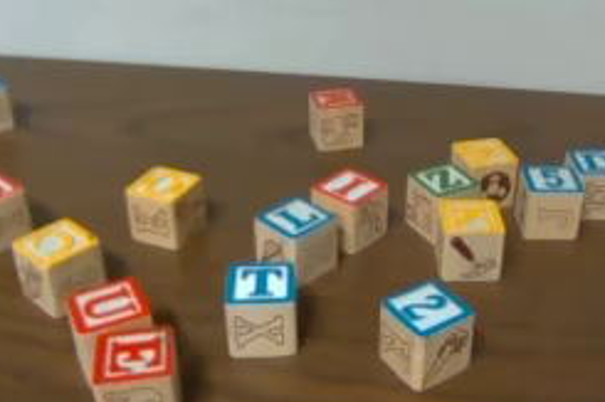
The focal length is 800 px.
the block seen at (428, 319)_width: 39mm
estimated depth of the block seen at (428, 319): 333mm
